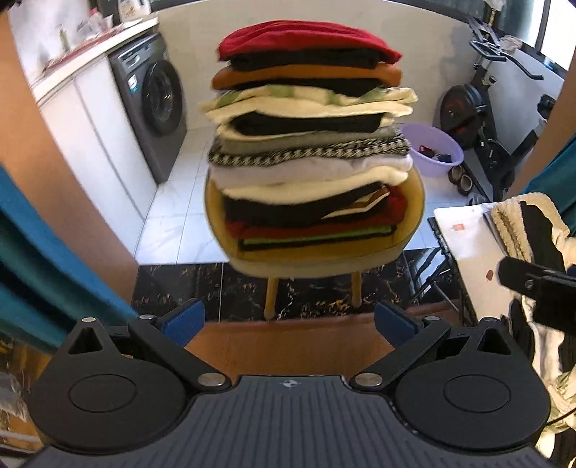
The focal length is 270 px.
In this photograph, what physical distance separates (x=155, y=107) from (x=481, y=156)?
1.891m

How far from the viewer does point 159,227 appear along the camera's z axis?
49.66 inches

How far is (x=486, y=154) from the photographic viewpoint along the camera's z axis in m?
1.189

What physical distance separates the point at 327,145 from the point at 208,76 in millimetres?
1427

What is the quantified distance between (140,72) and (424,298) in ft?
5.591

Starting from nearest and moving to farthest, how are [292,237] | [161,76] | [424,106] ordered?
[292,237]
[161,76]
[424,106]

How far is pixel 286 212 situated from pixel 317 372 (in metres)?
0.583

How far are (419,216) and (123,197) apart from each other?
1182mm

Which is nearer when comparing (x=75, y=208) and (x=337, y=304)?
(x=75, y=208)

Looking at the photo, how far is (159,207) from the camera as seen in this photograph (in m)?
1.334

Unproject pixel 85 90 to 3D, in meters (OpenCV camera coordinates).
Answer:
(-0.786, -0.579, 0.698)

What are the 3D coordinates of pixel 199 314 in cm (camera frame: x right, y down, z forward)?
(-4.6, 3.7, 12.8)

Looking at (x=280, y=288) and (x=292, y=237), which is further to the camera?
(x=280, y=288)

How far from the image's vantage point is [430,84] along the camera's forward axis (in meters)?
1.519

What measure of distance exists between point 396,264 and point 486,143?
0.796 metres

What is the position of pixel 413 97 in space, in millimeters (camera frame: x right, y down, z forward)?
(268, -312, 485)

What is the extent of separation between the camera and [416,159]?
1395mm

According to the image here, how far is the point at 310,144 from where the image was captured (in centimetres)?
54.6

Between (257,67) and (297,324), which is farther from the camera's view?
(297,324)

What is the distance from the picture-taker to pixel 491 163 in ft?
3.862

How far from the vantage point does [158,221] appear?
1.281m

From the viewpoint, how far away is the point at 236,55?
1.426 ft

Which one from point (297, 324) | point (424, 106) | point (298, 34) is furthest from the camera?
point (424, 106)
